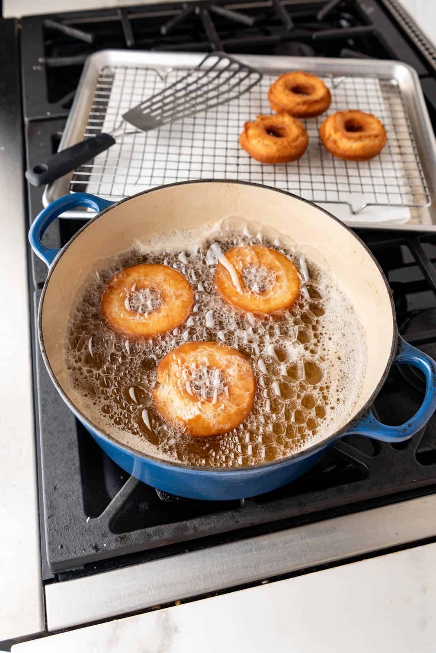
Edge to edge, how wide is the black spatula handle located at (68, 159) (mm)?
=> 24 millimetres
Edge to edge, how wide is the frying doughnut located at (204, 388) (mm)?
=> 81 millimetres
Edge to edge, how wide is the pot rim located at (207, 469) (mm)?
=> 254 millimetres
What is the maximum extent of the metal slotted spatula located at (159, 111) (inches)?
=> 11.7 inches
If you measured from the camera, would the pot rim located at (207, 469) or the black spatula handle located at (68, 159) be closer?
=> the pot rim
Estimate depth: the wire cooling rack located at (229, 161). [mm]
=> 862 millimetres
